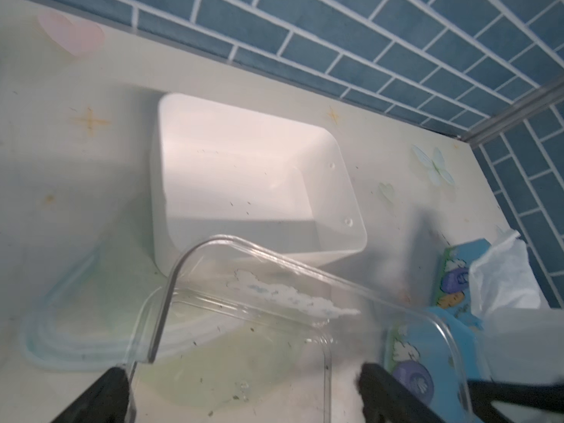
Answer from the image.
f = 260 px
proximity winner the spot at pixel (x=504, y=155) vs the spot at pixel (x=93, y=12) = spot at pixel (x=93, y=12)
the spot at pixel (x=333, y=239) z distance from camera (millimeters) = 284
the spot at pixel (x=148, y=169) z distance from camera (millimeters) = 220
